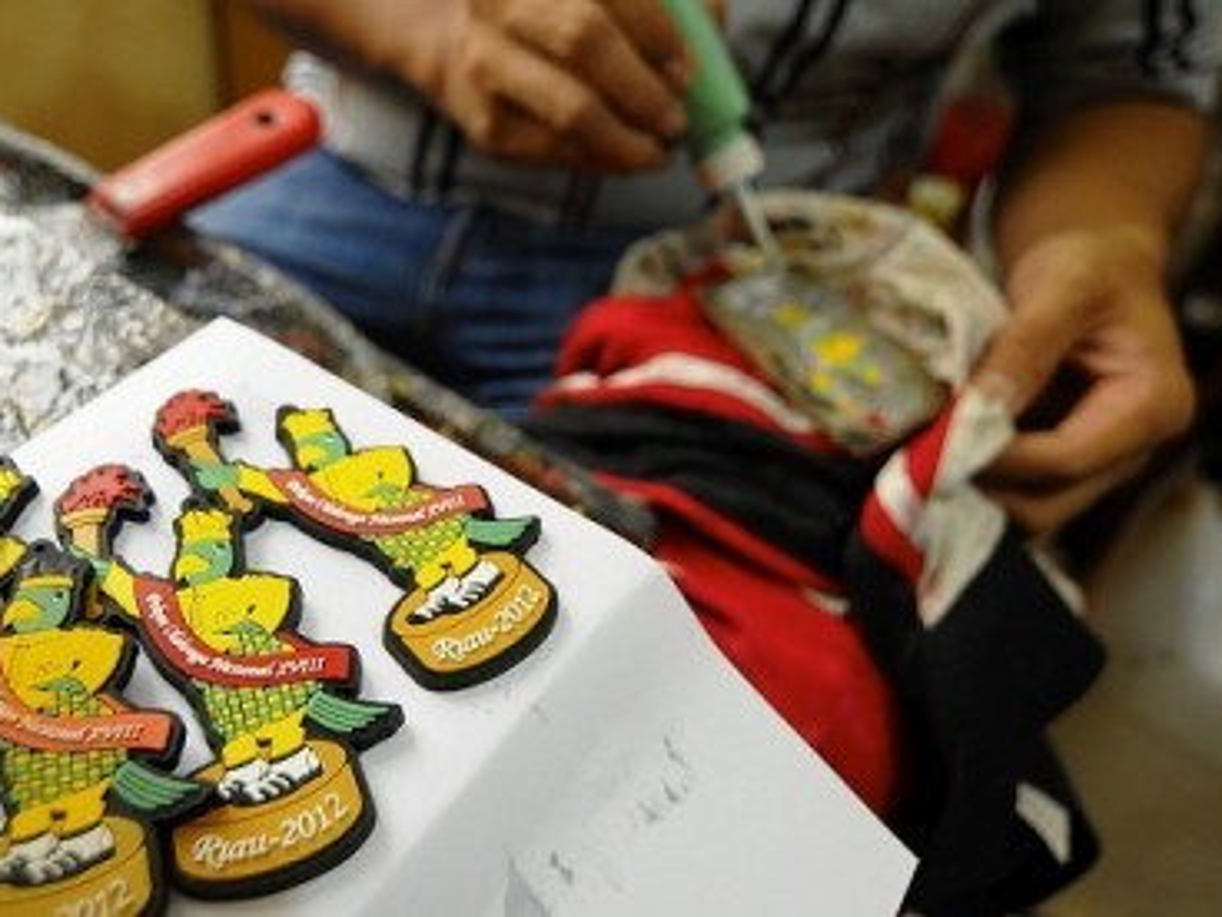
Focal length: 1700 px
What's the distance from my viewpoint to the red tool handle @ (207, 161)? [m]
about 0.712m

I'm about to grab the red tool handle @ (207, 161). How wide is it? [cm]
about 2.9cm

